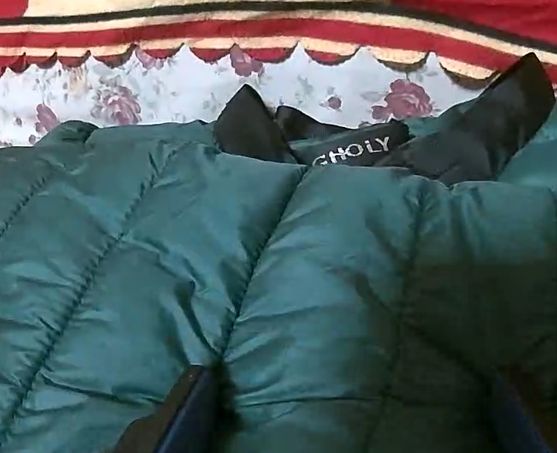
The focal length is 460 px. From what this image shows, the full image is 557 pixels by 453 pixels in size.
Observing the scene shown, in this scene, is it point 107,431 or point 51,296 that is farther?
point 51,296

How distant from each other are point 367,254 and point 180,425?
6.5 cm

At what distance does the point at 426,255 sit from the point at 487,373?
3.7 centimetres

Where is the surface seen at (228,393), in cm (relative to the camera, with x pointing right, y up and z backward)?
(-1.3, -4.1, -10.7)

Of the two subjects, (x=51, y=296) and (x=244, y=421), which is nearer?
(x=244, y=421)

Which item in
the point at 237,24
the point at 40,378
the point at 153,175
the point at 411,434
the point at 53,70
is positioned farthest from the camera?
the point at 53,70

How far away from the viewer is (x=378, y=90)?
0.765 feet

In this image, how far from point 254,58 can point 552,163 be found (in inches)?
6.54

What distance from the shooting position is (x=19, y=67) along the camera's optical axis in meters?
0.31

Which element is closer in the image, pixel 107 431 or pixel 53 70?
pixel 107 431

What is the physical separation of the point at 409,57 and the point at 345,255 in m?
0.14

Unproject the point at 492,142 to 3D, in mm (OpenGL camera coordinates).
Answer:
(88, 37, -175)

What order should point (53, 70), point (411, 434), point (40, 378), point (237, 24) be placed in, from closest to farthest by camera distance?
1. point (411, 434)
2. point (40, 378)
3. point (237, 24)
4. point (53, 70)

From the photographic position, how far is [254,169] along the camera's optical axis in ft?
0.52

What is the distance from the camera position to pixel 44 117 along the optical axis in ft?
1.03

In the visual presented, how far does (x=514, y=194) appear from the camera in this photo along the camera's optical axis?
128 mm

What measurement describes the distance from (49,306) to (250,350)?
0.218 feet

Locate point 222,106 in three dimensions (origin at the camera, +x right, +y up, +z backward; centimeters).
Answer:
(-3.4, 7.0, -26.3)

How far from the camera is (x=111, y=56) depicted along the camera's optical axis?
0.27 meters

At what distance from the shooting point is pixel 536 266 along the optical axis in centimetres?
10.9

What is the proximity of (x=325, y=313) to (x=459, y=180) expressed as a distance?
0.286ft

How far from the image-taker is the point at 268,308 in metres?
0.12

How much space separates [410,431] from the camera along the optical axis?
9.2 cm
